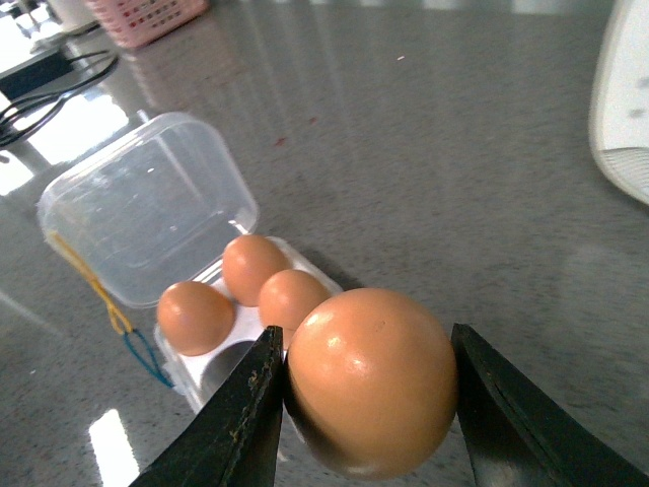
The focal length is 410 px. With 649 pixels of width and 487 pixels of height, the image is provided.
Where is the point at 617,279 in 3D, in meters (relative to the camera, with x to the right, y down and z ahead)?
(0.160, 0.017, 0.219)

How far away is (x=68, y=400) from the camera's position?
28.8cm

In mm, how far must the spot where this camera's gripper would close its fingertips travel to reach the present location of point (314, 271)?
151

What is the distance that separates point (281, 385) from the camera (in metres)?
0.090

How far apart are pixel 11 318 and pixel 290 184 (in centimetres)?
29.6

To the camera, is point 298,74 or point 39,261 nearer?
point 39,261

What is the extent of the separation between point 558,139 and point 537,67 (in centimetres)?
12.0

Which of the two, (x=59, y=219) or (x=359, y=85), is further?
(x=359, y=85)

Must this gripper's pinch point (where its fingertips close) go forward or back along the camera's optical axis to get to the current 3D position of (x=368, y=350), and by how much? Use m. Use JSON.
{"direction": "back", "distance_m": 0.018}

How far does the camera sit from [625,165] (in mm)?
223

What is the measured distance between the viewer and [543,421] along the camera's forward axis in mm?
67

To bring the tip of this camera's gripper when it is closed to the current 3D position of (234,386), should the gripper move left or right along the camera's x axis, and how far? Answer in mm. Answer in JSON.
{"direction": "left", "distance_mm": 25}

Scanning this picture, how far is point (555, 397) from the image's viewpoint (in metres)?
0.190

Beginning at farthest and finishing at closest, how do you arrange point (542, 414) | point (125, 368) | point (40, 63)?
point (40, 63) → point (125, 368) → point (542, 414)

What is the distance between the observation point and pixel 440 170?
1.076 ft

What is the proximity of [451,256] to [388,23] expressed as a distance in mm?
459

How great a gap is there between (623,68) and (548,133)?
0.412 ft

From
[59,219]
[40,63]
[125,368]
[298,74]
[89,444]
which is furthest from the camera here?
[40,63]

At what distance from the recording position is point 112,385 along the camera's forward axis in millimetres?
286

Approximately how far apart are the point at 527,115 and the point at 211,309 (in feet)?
0.981

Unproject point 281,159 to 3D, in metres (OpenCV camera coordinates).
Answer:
(-0.046, -0.093, 0.423)

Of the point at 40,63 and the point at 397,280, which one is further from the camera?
the point at 40,63

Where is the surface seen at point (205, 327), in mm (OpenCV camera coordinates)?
(-69, 45, 231)

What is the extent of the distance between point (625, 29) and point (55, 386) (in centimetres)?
41.7

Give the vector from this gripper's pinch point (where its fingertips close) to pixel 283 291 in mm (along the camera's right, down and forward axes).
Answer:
(-30, 0, 112)

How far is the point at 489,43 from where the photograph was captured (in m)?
0.447

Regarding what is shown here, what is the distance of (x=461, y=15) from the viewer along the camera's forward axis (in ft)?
1.699
